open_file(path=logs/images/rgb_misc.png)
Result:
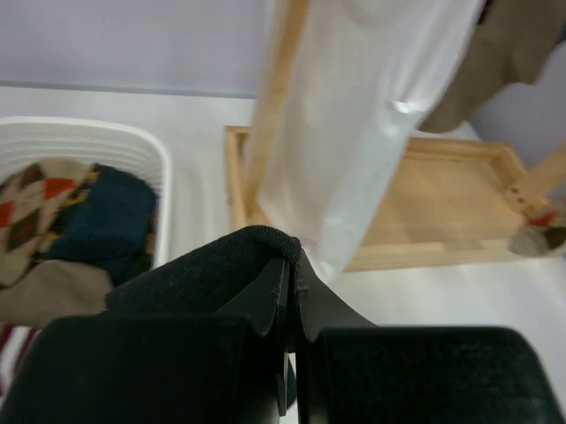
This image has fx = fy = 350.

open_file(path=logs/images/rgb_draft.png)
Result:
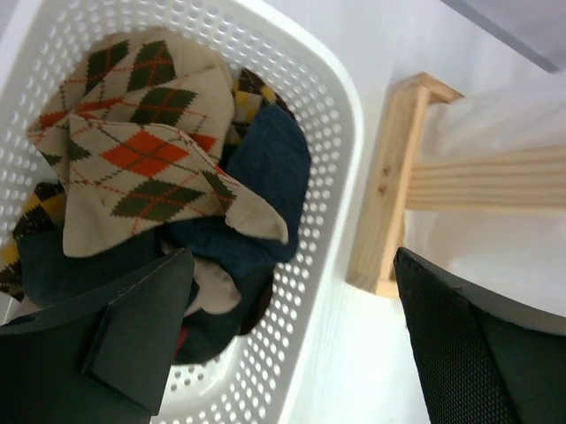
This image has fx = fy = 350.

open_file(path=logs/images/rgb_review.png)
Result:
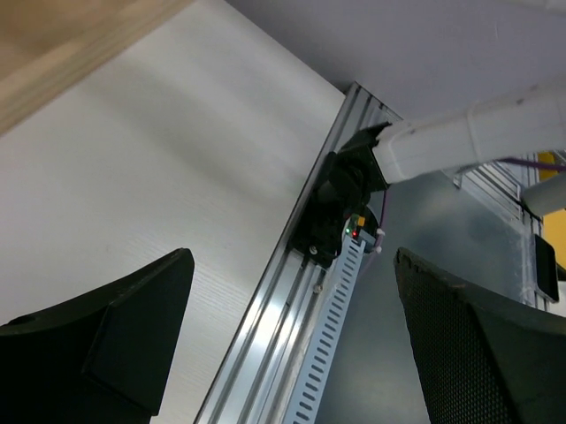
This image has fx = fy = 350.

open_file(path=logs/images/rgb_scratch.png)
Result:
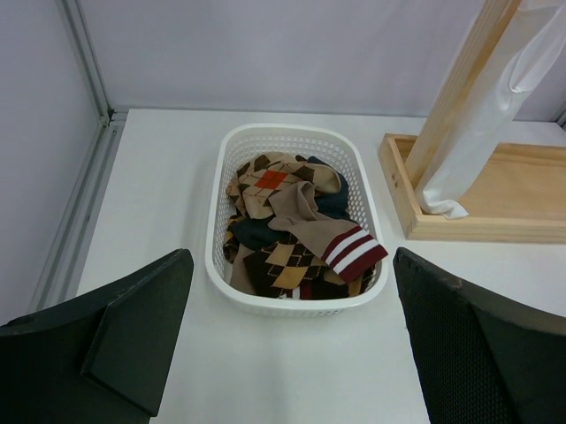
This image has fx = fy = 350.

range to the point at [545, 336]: 5.9 cm
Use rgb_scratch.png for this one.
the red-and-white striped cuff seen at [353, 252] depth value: 43.6 cm
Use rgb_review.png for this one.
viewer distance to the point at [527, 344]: 6.4 cm
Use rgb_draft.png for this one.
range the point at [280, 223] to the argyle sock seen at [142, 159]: 10.4 cm
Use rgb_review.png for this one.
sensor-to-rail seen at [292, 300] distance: 44.6 cm
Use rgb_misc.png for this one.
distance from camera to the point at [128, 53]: 57.3 cm
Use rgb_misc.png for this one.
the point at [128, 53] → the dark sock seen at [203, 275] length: 57.0 cm
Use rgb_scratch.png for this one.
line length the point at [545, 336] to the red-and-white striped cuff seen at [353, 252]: 37.9 cm
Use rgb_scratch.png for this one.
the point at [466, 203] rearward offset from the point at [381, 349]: 20.8 cm
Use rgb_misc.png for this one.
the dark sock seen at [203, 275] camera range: 14.3 cm
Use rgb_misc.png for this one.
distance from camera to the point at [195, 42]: 58.9 cm
